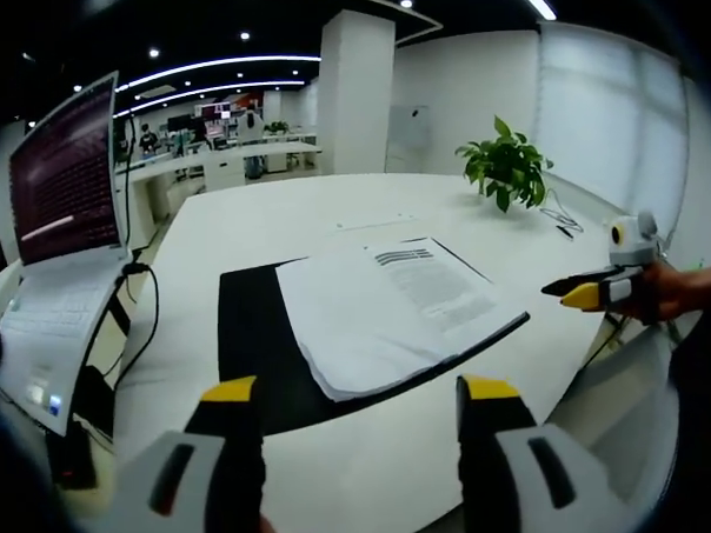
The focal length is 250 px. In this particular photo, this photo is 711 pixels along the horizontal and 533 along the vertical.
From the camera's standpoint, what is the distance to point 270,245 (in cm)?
53.4

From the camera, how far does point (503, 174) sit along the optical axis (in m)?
0.77

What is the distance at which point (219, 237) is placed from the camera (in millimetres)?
564

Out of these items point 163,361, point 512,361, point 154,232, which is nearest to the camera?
point 163,361

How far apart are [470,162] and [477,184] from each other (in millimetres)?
543

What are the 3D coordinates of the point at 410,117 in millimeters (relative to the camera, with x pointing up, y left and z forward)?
(2131, -773, 3016)

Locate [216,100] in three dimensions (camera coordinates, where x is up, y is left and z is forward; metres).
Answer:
(4.726, 3.992, 5.057)

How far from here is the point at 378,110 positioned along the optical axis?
265.3 cm

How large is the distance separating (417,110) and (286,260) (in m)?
3.37

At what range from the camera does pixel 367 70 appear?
2.26m

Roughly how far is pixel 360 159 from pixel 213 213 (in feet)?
8.52

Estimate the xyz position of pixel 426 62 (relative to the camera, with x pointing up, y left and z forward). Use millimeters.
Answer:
(2872, -991, 2510)

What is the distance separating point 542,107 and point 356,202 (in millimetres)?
2417

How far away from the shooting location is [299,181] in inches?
40.30

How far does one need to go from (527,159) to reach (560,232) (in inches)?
14.25

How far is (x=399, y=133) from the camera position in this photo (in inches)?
129.93

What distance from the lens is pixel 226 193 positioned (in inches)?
35.14

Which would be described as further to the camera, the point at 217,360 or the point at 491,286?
the point at 491,286

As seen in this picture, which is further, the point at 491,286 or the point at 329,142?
the point at 329,142

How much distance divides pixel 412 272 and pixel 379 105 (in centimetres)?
297.5

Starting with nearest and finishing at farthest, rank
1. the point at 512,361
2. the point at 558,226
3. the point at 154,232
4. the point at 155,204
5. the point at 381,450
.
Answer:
1. the point at 381,450
2. the point at 512,361
3. the point at 558,226
4. the point at 154,232
5. the point at 155,204

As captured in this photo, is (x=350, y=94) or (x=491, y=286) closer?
(x=491, y=286)

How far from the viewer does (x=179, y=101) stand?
4294 millimetres
